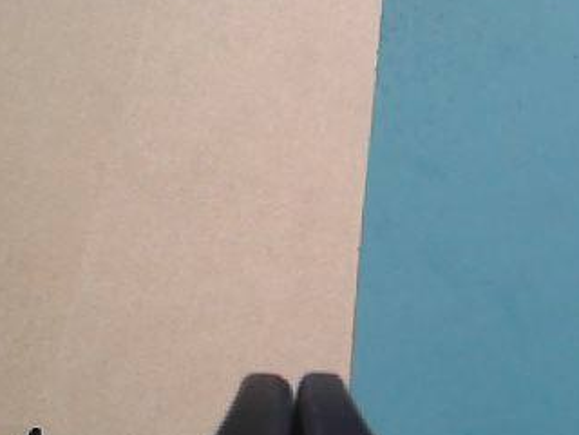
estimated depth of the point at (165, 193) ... 34 cm
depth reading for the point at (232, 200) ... 34 cm
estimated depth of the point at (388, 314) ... 33 cm
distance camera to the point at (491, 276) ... 35 cm
